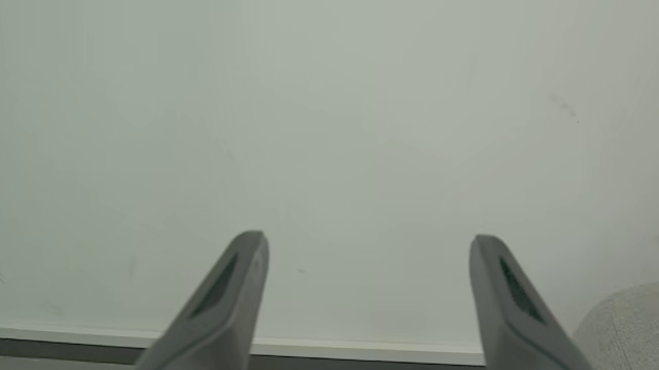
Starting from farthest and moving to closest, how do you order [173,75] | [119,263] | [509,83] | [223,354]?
[119,263]
[173,75]
[509,83]
[223,354]

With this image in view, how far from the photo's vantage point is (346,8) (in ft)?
1.983

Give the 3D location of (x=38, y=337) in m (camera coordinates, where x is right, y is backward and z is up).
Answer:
(-0.505, -0.919, -0.267)

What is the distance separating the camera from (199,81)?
68.2 cm

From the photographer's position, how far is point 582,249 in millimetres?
637

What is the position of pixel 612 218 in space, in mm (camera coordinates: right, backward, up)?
(352, -613, -41)

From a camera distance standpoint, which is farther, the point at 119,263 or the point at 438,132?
the point at 119,263

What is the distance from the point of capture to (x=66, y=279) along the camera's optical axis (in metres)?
0.868

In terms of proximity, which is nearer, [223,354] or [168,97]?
[223,354]

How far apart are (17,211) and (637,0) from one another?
89.7 centimetres

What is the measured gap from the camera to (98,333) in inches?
35.22

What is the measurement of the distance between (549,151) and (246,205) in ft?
1.339

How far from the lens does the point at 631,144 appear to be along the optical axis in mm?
576

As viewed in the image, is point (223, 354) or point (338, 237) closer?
point (223, 354)

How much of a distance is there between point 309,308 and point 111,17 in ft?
1.553

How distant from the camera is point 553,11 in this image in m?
0.548

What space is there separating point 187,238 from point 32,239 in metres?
0.271

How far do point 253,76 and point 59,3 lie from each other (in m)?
0.265

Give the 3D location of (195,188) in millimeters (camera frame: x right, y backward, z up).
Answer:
(-187, -743, -5)

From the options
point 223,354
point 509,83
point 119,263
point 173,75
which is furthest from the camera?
point 119,263

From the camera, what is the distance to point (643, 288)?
0.406 metres

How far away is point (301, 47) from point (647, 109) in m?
0.408

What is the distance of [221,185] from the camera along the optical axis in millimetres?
730
